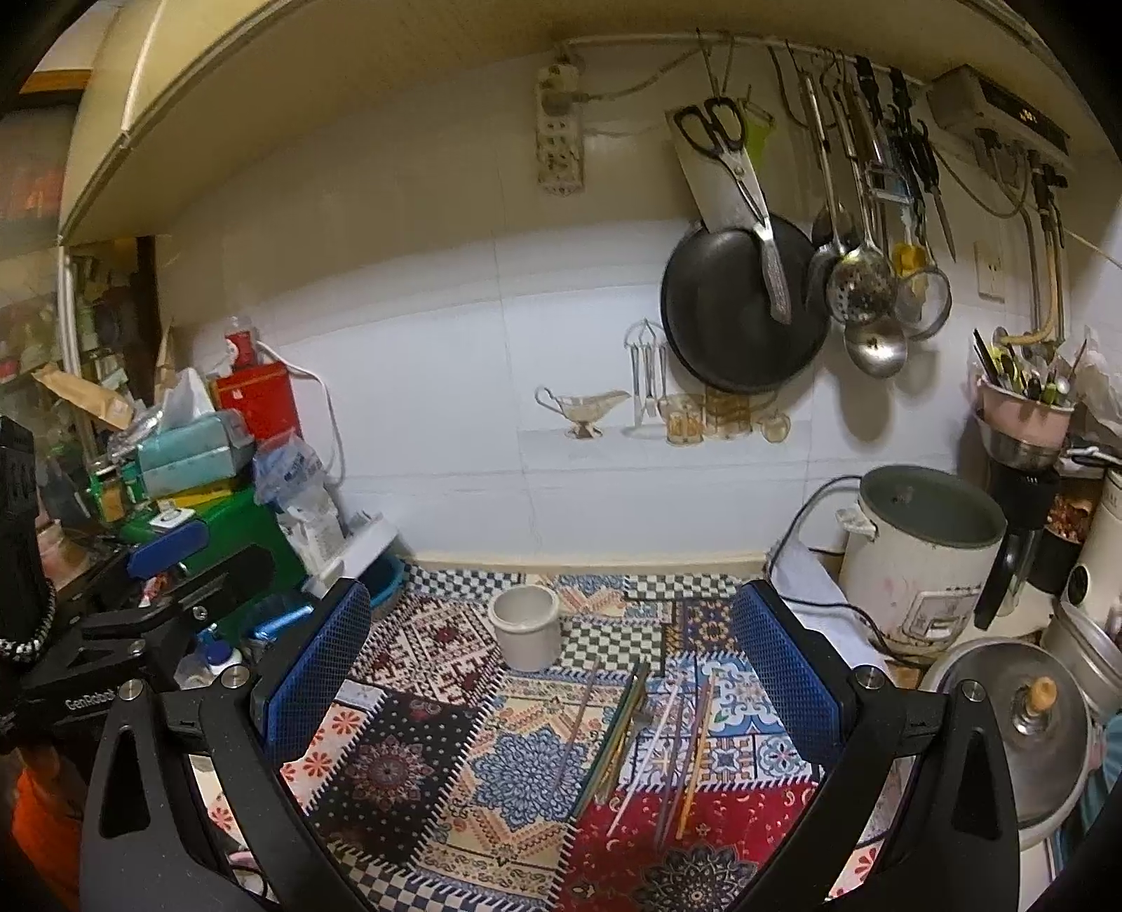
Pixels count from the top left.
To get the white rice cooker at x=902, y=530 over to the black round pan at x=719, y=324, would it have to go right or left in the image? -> Left
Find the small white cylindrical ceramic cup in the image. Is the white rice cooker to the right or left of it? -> Right
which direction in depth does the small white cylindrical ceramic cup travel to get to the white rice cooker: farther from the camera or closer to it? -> Closer
